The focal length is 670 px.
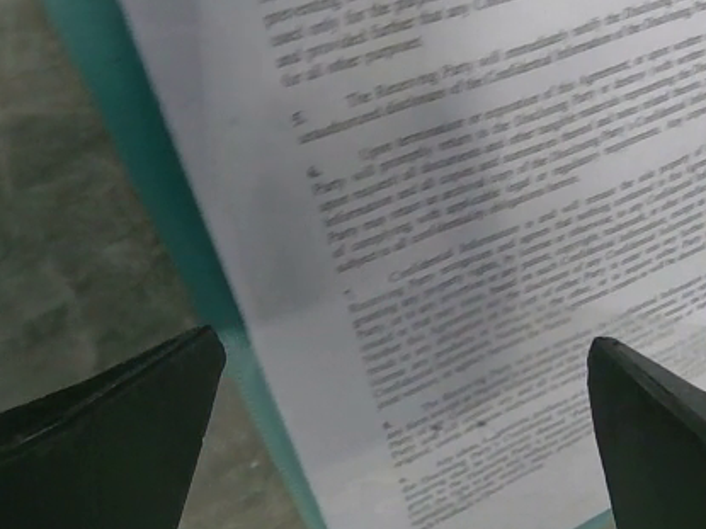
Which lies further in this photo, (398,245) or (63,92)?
(398,245)

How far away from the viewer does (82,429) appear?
0.098 m

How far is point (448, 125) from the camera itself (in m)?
0.161

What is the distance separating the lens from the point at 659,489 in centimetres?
10.0

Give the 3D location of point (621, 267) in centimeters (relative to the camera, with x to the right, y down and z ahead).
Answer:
(8.5, 0.1, 20.2)

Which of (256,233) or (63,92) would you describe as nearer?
(63,92)

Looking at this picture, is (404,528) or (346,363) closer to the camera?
(346,363)

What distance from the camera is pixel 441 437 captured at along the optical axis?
0.207m

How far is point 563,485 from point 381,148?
0.157m

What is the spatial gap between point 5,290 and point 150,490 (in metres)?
0.054

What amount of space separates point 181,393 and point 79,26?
0.232 ft

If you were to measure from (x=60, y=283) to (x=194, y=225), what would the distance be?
0.030 metres

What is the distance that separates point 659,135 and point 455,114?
6.8cm

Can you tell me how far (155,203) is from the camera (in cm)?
14.6

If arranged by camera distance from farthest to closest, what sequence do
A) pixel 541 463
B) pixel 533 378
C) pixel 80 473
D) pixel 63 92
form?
pixel 541 463 > pixel 533 378 > pixel 63 92 > pixel 80 473

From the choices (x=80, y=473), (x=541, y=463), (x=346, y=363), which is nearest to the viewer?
(x=80, y=473)

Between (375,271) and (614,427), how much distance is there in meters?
0.072

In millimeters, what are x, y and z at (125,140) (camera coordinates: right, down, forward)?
(-45, -25, 138)

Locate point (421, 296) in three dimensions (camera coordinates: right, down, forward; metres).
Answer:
(0.019, 0.009, 0.180)

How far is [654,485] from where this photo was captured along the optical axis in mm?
103

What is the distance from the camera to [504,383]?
0.206m

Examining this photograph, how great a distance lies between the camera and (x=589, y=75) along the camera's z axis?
0.549 ft

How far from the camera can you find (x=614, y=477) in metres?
0.125
